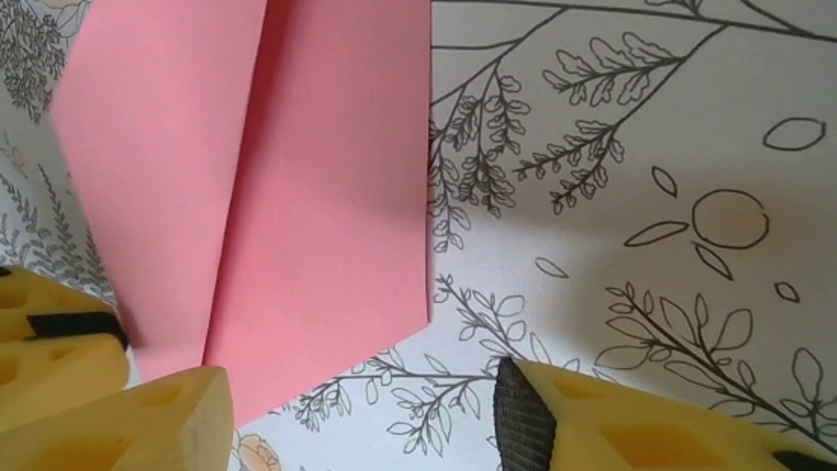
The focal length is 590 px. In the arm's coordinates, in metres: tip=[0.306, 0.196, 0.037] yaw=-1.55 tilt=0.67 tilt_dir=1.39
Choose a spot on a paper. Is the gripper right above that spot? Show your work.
Paper: at (320, 290)
Going straight down, the gripper lands at: (452, 314)
Offset right in the image ≈ -0.031 m
Offset up in the image ≈ -0.003 m
Image right, in the arm's axes = (cos(yaw), sin(yaw)) = (cos(-1.55), sin(-1.55)) = (0.021, -1.000)
Image up, in the arm's axes = (-sin(yaw), cos(yaw)) = (1.000, 0.021)
Move = offset right · image right + offset up · image up = -0.031 · (0.021, -1.000) + (-0.003) · (1.000, 0.021) = (-0.004, 0.031) m
Goal = tip + move = (0.306, 0.196) + (-0.004, 0.031) = (0.302, 0.227) m
Distance to move = √((-0.004)² + 0.031²) = 0.031 m
Lined up (within 0.02 m)? 0.031 ≥ 0.02, so no
